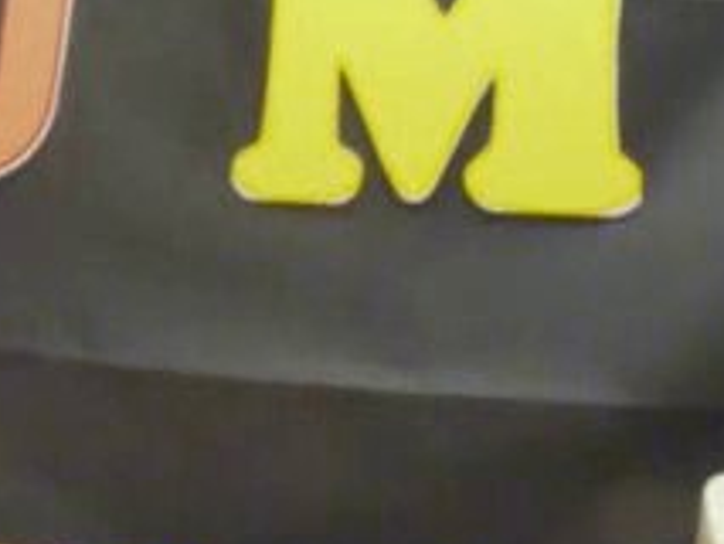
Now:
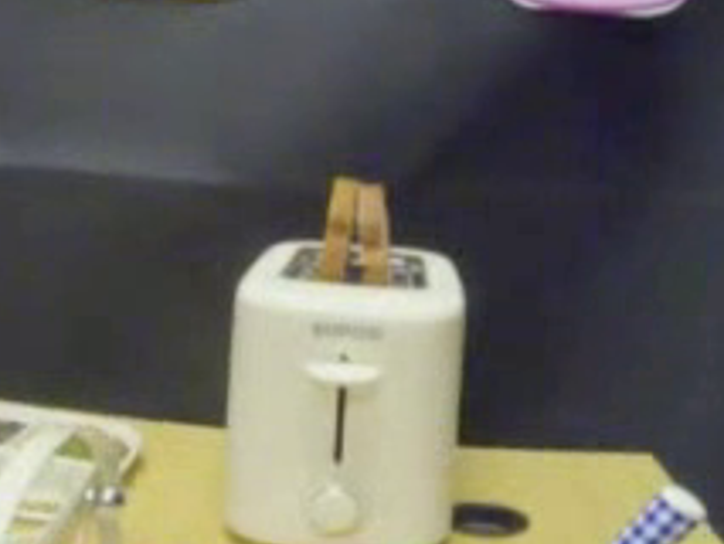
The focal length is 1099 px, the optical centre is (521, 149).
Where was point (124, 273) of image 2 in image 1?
[532, 494]
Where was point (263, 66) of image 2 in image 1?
[658, 285]
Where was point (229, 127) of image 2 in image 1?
[629, 347]
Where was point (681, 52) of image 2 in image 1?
out of view
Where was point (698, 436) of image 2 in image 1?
out of view
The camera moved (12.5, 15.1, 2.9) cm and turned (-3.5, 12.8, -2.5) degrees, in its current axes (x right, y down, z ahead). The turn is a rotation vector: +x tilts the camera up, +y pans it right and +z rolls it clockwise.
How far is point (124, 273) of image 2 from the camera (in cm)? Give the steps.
Match in image 1: (532, 494)
Lens distortion: too large to triangulate
Estimated depth: about 84.8 cm
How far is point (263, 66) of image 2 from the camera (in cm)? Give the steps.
Match in image 1: (658, 285)
Lens distortion: too large to triangulate
Estimated depth: about 87.8 cm
